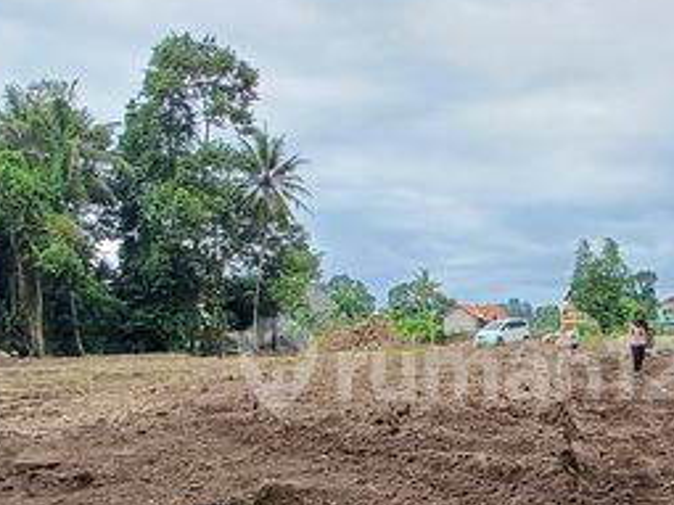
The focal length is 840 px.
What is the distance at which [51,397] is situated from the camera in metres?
13.1

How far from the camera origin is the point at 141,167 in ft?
147

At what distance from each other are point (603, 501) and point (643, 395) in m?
7.61

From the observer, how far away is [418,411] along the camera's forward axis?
10.3 meters

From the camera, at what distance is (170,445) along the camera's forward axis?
7.74m

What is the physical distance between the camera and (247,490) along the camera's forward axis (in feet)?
18.0

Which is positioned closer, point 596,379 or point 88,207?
point 596,379

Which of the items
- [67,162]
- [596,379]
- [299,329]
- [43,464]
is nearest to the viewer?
[43,464]

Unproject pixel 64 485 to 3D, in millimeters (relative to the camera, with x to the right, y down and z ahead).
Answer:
(-1812, 1618, 5993)

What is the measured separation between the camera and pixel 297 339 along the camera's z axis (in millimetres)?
50860

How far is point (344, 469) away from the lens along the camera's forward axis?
255 inches

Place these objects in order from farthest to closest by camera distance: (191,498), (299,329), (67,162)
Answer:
1. (299,329)
2. (67,162)
3. (191,498)

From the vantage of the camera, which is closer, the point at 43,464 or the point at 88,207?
the point at 43,464

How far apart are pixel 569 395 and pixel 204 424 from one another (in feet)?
19.1

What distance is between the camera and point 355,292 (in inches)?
2859

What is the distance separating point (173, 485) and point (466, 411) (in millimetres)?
5094

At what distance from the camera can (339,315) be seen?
59.5m

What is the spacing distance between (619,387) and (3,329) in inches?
1302

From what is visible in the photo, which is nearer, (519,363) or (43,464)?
(43,464)

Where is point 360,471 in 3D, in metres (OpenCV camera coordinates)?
(0.20, 1.69, 6.34)

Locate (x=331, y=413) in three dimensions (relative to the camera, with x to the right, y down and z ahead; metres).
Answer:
(-0.03, 1.95, 10.03)

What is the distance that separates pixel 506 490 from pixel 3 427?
6217 mm

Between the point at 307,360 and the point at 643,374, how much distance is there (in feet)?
34.1
